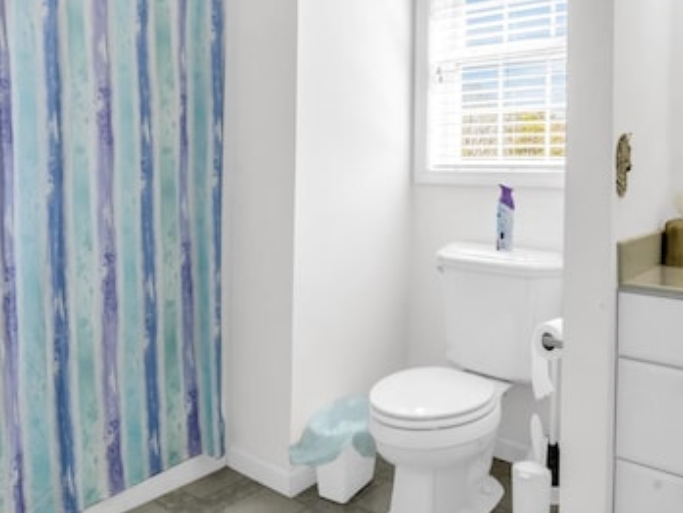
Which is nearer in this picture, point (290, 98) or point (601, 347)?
point (601, 347)

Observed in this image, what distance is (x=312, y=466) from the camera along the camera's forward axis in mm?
2341

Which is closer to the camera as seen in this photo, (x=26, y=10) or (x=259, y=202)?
(x=26, y=10)

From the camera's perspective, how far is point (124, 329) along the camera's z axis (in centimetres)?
218

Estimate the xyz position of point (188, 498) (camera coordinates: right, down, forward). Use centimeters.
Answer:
(-52, 83, 232)

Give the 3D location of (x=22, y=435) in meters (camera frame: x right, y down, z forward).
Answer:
(-0.93, 0.51, 1.96)

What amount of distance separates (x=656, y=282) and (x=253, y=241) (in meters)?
1.37

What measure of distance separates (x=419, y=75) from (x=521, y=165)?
0.59 m

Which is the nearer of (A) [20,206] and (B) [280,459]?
(A) [20,206]

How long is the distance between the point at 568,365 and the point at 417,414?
0.47 metres

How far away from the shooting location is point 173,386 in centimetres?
234

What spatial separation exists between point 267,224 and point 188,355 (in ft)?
1.87

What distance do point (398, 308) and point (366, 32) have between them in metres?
1.16

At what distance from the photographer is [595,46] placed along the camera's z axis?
144cm

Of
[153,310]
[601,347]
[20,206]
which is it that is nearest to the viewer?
[601,347]

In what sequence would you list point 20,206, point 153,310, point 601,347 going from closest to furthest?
point 601,347 → point 20,206 → point 153,310

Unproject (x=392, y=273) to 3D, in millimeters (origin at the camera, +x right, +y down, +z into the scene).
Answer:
(220, 59, 2595)

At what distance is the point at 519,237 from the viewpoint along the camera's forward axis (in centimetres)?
233

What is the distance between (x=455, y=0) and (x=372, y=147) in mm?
714

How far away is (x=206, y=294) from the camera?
237cm

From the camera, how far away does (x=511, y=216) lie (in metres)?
2.21

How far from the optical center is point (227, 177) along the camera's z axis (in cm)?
236

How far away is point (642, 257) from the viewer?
1.65m
